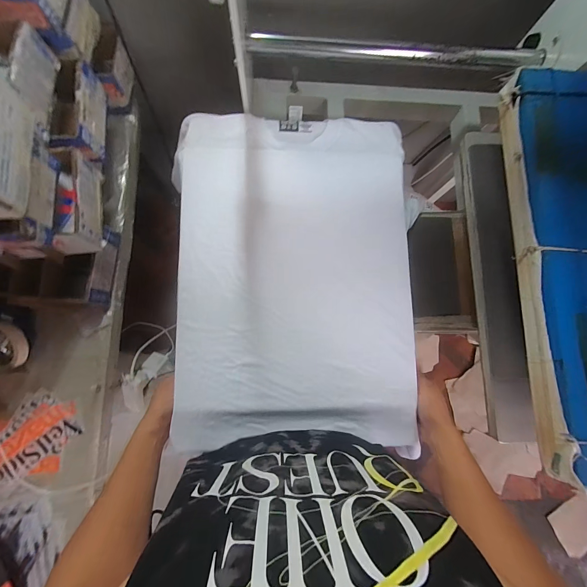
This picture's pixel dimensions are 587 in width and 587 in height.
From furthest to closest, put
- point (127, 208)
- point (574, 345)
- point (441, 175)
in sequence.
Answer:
point (441, 175) > point (127, 208) > point (574, 345)

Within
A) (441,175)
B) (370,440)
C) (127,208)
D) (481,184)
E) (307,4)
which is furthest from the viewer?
(441,175)

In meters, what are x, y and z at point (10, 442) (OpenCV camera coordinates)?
(-0.540, 0.284, 0.536)

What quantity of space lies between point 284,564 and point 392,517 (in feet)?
0.310

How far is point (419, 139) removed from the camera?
3.414ft

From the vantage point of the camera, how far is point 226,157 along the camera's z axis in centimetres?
52.1

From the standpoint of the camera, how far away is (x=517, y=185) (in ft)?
1.456

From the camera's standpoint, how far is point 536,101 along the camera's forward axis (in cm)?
43.7

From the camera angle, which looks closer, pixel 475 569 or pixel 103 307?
pixel 475 569

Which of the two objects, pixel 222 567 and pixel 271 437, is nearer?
pixel 222 567

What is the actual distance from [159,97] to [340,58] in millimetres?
445

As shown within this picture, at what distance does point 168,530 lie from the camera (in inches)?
8.61

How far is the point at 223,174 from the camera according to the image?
1.678 ft

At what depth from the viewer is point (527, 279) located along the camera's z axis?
0.426 meters

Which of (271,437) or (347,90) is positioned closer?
(271,437)

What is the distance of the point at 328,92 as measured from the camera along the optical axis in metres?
0.670

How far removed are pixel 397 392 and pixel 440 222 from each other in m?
0.384

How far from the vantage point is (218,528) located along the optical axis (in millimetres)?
211

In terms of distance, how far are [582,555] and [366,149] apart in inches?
86.16

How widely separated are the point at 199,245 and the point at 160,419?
291 millimetres

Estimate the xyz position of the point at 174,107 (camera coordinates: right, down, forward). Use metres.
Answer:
(-0.310, -0.482, 0.731)

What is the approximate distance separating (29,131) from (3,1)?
260 mm

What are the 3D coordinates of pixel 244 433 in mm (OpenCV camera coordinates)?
(-79, 225, 453)
